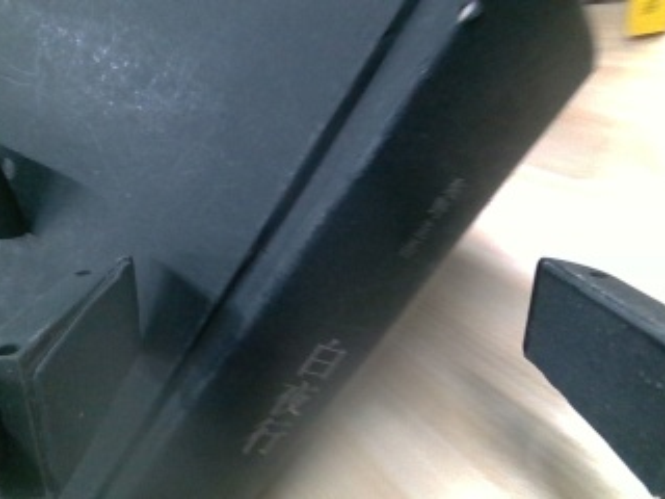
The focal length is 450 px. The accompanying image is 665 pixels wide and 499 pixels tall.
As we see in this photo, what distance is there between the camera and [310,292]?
3.53 inches

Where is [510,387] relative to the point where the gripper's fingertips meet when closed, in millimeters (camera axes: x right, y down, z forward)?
(54, 35, 28)

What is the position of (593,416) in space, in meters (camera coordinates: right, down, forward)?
(0.045, 0.029, 0.082)

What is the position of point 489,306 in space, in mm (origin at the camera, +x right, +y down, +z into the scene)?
(53, 19, 159)

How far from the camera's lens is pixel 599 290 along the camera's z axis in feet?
0.262

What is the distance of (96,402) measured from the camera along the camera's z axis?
6.9 centimetres

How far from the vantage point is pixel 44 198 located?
11.0 centimetres

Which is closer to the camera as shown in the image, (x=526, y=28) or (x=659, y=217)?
(x=526, y=28)

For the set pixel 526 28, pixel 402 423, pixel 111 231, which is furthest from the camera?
pixel 402 423

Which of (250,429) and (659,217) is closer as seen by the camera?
(250,429)

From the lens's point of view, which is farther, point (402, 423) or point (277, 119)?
point (402, 423)

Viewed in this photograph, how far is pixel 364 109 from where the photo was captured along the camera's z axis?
0.081 meters

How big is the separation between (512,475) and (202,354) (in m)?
0.092

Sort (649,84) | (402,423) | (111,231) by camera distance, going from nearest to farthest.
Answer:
(111,231) < (402,423) < (649,84)

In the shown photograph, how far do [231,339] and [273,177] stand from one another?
0.033 m

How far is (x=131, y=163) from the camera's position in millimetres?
98

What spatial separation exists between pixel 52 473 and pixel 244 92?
7.1cm

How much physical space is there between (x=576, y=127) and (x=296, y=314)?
0.155 meters

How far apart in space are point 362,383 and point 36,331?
0.396ft

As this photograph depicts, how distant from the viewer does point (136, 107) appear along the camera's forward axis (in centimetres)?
9.8

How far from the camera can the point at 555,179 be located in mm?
177

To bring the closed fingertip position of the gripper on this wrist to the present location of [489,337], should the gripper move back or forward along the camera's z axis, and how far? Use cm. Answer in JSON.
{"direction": "forward", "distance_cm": 3.9}

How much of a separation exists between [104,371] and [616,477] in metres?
0.123

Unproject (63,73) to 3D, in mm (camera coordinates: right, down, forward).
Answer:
(-67, -44, 106)

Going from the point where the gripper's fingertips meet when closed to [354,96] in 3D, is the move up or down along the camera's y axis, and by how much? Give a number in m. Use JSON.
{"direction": "up", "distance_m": 0.034}

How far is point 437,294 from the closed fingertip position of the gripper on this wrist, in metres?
0.070

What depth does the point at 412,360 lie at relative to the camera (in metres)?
0.158
